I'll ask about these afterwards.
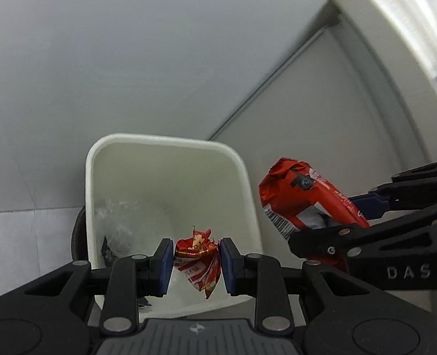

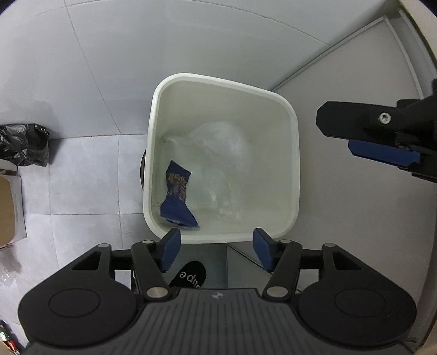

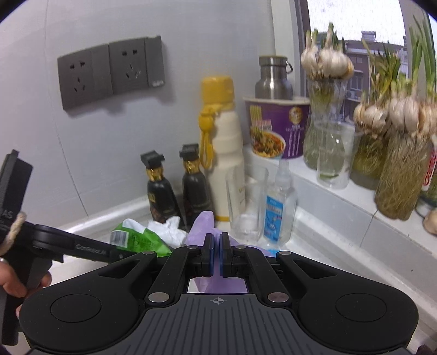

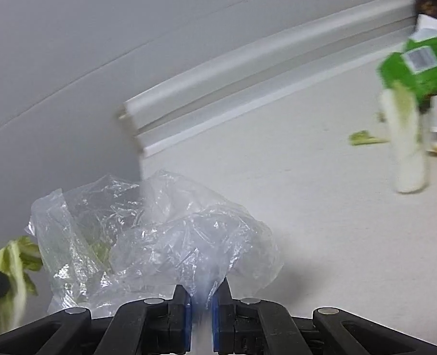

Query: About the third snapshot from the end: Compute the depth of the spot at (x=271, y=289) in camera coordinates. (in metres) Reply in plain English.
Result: The range from the camera to the spot at (x=271, y=289) is 0.060m.
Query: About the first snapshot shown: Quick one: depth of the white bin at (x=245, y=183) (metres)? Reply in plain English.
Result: In camera coordinates, the white bin at (x=245, y=183) has a depth of 0.370m.
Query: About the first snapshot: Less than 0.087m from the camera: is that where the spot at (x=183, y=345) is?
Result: yes
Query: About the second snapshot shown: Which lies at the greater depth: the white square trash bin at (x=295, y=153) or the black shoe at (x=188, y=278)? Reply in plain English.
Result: Given the white square trash bin at (x=295, y=153) and the black shoe at (x=188, y=278), the farther one from the lens is the black shoe.
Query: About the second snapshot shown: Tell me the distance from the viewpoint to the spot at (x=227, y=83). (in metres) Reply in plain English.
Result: Relative to the camera, the spot at (x=227, y=83) sits at a depth of 0.264m.
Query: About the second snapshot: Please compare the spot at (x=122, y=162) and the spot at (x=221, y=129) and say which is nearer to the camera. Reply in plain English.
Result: Between the spot at (x=221, y=129) and the spot at (x=122, y=162), the nearer to the camera turns out to be the spot at (x=221, y=129).
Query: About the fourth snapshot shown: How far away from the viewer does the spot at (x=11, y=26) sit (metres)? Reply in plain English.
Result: The camera is separated from the spot at (x=11, y=26) by 0.318m.
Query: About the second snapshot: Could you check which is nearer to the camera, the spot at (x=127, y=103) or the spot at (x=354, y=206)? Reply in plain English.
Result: Of the two, the spot at (x=127, y=103) and the spot at (x=354, y=206), the one nearest the camera is the spot at (x=354, y=206).
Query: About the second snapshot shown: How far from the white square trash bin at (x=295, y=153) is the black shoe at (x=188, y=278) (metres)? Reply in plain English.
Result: The segment joining the black shoe at (x=188, y=278) and the white square trash bin at (x=295, y=153) has a length of 0.562m.
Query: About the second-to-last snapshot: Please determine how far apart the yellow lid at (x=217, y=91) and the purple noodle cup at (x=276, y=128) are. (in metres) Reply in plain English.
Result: A straight line from the yellow lid at (x=217, y=91) to the purple noodle cup at (x=276, y=128) would be 0.111m long.
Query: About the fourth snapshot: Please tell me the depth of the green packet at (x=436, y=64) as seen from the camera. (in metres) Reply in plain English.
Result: The depth of the green packet at (x=436, y=64) is 0.279m.
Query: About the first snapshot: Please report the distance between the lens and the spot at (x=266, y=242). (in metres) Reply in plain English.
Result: The spot at (x=266, y=242) lies at roughly 0.364m from the camera.
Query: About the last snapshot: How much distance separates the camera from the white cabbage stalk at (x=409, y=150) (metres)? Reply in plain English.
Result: The camera's distance to the white cabbage stalk at (x=409, y=150) comes out to 0.265m.
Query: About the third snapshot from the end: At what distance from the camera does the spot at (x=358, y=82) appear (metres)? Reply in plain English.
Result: Seen from the camera, the spot at (x=358, y=82) lies at a depth of 0.180m.
